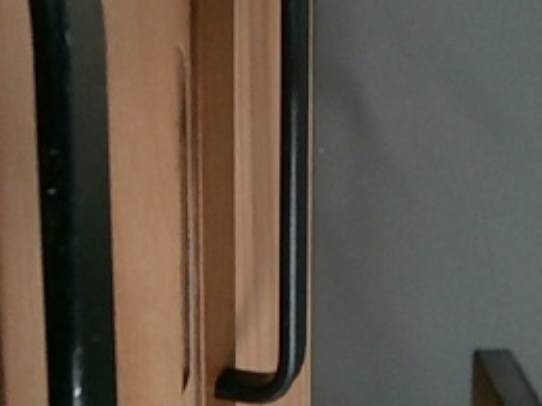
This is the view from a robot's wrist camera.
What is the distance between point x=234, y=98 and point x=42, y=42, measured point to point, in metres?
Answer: about 0.155 metres
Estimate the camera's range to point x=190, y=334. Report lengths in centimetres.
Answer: about 26.6 centimetres
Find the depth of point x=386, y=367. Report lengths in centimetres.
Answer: about 43.7 centimetres
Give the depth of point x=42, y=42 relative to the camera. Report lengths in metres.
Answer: about 0.131 metres
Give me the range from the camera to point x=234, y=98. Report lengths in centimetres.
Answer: about 28.4 centimetres
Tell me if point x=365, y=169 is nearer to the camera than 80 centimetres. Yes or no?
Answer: yes
